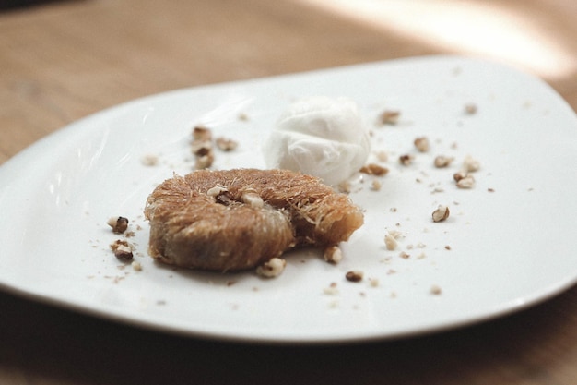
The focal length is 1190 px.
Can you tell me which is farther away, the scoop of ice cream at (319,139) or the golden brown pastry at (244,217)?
The scoop of ice cream

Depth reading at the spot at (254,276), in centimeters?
49.6 cm

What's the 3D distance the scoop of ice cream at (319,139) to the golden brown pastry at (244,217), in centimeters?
9.2 cm

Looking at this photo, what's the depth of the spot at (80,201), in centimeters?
55.6 cm

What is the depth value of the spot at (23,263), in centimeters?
49.0 cm

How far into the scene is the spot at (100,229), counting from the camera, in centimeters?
53.4 cm

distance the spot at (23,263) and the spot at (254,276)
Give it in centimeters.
9.5 cm

